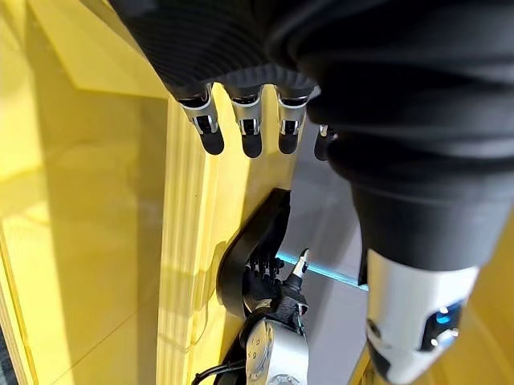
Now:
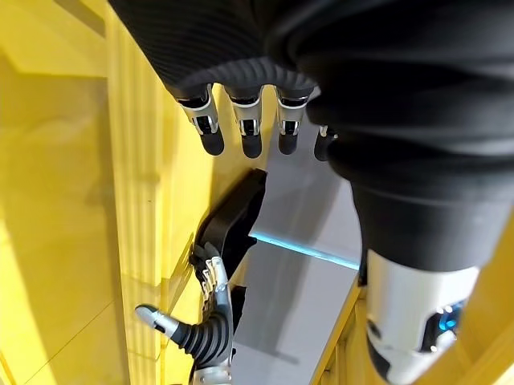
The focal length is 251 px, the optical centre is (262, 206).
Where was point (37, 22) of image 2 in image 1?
[95, 46]
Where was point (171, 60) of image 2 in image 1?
on the gripper
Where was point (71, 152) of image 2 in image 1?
[113, 162]
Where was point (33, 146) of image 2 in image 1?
[82, 153]
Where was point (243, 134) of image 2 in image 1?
on the gripper
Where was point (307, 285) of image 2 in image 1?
[331, 311]
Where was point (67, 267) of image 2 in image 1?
[99, 271]
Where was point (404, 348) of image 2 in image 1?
on the gripper
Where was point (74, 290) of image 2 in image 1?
[103, 296]
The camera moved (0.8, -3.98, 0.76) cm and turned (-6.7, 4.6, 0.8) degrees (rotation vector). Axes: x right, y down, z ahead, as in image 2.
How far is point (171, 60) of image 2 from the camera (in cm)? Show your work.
Match in image 1: it moves with the camera, so can't triangulate
Depth by eye: about 8.7 cm
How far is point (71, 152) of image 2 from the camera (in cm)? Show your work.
Match in image 1: (113, 162)
Lens distortion: small
Corrected for the turn = (113, 162) rotated by (6.7, -4.6, -0.8) degrees = (79, 130)
Disparity in y = 130 - 152 = -22 px
Pixels from centre = 130 - 206 = -76 px
Depth = (focal length * move down - pixels from centre * move ahead) / disparity = (251 * (-3.98) - (-76) * 0.76) / (-22) = (-998.98 - (-57.76)) / (-22) = -941.22 / (-22) = 42.8 cm
